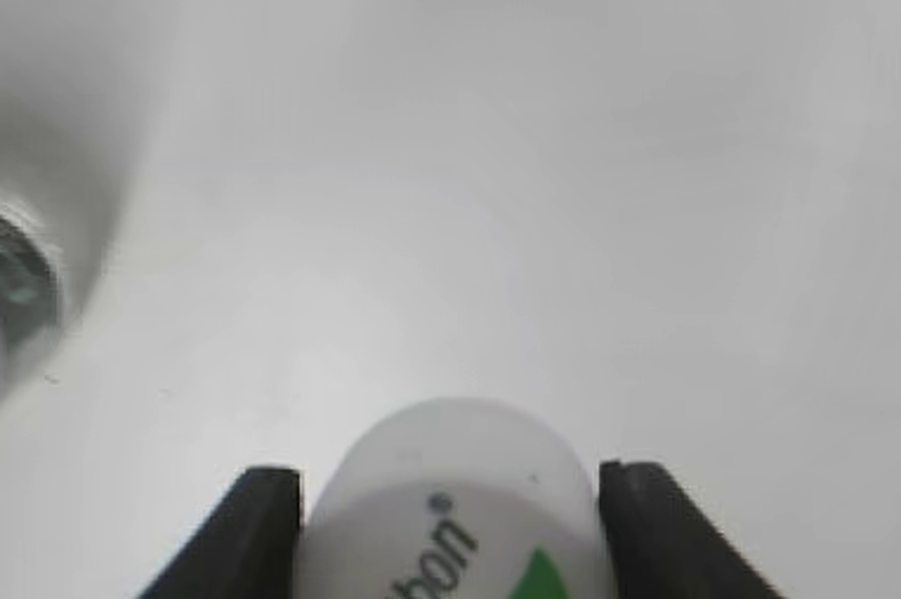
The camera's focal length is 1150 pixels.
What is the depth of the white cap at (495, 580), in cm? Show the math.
Actual size ≈ 2.8 cm
Opposite edges: (296, 580), (612, 580)
Size in the image = 612 − 296 = 316 px
Depth = focal length × actual size / size in the image = 1150 × 2.8 / 316 = 10.2 cm
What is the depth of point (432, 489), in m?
0.10
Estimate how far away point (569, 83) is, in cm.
29.9
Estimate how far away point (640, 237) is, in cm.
30.8
